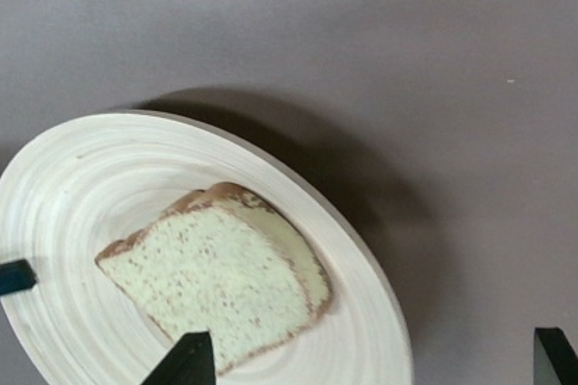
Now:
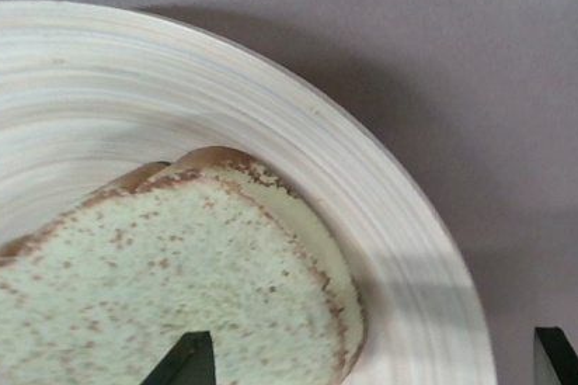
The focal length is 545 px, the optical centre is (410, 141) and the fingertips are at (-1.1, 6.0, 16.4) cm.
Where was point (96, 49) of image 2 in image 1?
[148, 134]
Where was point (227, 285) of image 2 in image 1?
[241, 264]
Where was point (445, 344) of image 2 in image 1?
[373, 300]
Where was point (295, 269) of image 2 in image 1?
[274, 257]
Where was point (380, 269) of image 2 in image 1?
[329, 253]
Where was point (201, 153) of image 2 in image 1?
[215, 188]
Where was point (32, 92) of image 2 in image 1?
[124, 155]
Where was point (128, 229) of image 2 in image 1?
[184, 232]
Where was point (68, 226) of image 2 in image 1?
[154, 230]
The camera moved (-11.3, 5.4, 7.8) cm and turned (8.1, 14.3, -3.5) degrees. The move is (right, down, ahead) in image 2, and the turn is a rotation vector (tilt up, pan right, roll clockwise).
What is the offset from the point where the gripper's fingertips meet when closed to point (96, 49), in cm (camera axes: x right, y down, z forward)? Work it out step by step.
Match in image 1: (148, 134)
Lens distortion: small
Corrected for the turn = (148, 134) rotated by (-8.1, -14.3, 3.5) degrees = (-51, 194)
Disparity in x = -51 - 96 = -147 px
Pixels from centre = -51 - 410 = -461 px
Depth = (focal length · move right - pixels from centre · move ahead) / disparity = (545 · (-11.3) - (-461) · 7.8) / (-147) = (-6158.5 - (-3595.8)) / (-147) = -2562.7 / (-147) = 17.4 cm
Right of the camera = (x - centre x) · depth / focal length = (96 - 410) · 17.4 / 545 = -10.0 cm
Down from the camera = (y - centre y) · depth / focal length = (49 - 141) · 17.4 / 545 = -2.9 cm
From the fingertips = (right, down, depth) - fingertips = (-10.0, -2.9, 17.4) - (-1.1, 6.0, 16.4) = (-8.9, -8.9, 1.0) cm
Between the fingers? no
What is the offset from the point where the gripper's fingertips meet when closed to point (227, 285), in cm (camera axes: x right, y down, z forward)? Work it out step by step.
Match in image 1: (241, 264)
Lens distortion: small
Corrected for the turn = (241, 264) rotated by (-8.1, -14.3, 3.5) degrees = (51, 353)
Disparity in x = 51 - 227 = -176 px
Pixels from centre = 51 - 410 = -359 px
Depth = (focal length · move right - pixels from centre · move ahead) / disparity = (545 · (-11.3) - (-359) · 7.8) / (-176) = (-6158.5 - (-2800.2)) / (-176) = -3358.3 / (-176) = 19.1 cm
Right of the camera = (x - centre x) · depth / focal length = (227 - 410) · 19.1 / 545 = -6.4 cm
Down from the camera = (y - centre y) · depth / focal length = (285 - 141) · 19.1 / 545 = 5.0 cm
From the fingertips = (right, down, depth) - fingertips = (-6.4, 5.0, 19.1) - (-1.1, 6.0, 16.4) = (-5.3, -1.0, 2.7) cm
Between the fingers? no
